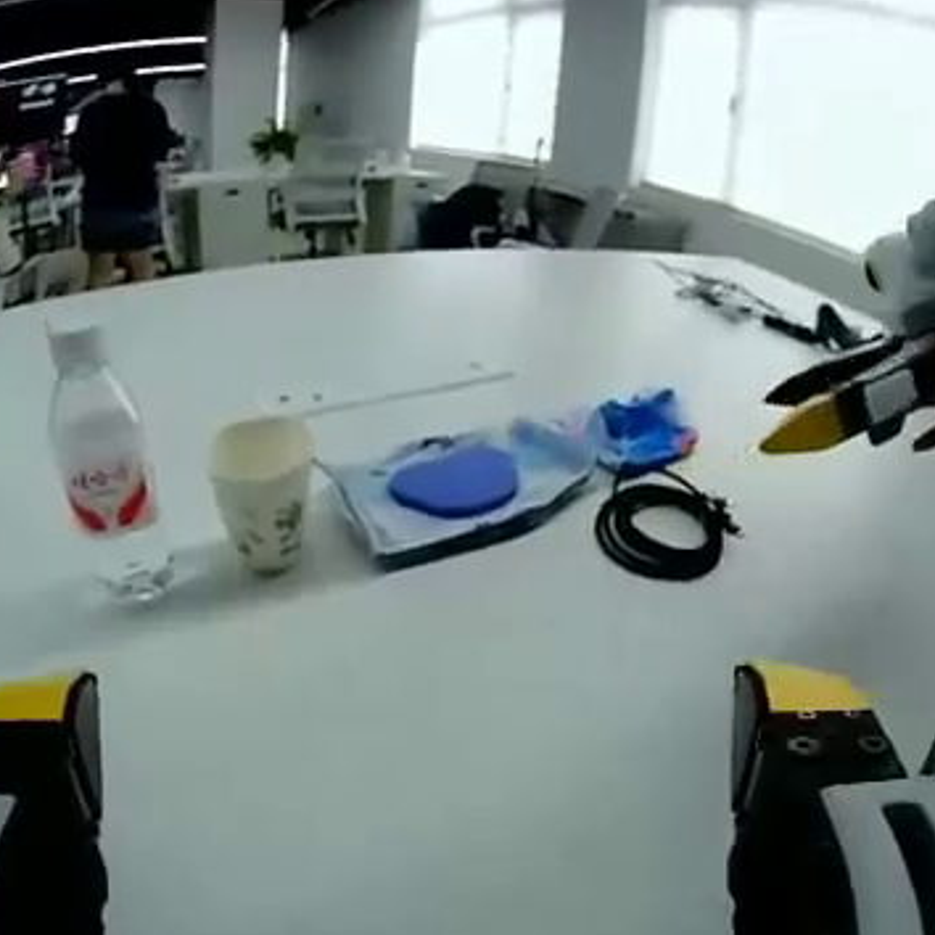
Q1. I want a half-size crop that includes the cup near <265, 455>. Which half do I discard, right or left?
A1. right

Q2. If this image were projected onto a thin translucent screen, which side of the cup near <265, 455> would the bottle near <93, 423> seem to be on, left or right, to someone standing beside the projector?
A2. left

